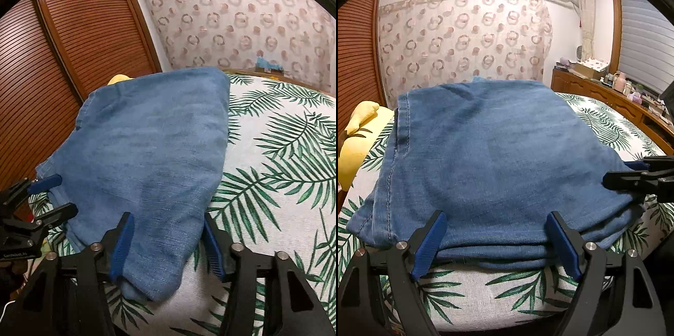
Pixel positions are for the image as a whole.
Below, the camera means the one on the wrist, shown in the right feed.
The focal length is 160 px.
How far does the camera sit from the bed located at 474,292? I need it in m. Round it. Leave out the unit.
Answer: 0.08
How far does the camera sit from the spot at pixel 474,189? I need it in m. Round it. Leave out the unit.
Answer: 0.12
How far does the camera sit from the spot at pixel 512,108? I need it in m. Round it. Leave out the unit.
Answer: 0.20
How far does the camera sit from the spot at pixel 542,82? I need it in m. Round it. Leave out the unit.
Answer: 2.01
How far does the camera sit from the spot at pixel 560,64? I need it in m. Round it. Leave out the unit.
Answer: 1.81
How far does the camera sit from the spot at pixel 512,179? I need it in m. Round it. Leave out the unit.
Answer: 0.13
